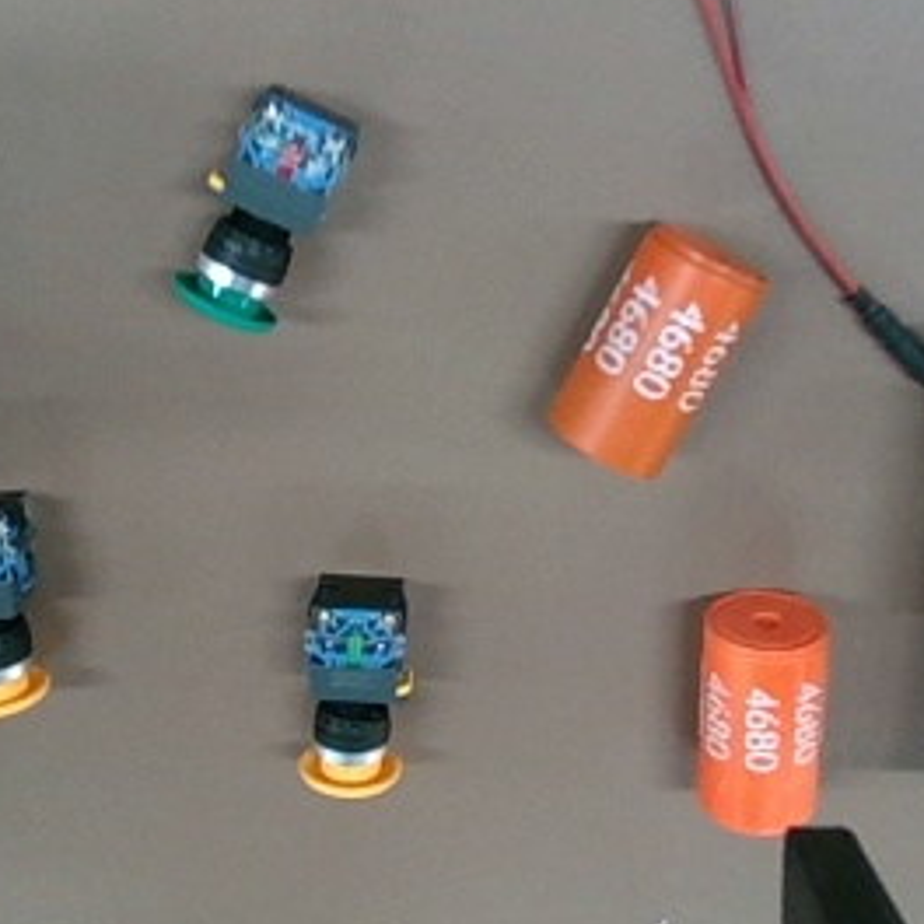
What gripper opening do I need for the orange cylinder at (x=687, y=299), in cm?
4.3
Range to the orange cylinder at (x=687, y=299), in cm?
44.5
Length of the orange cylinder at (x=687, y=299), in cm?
8.1
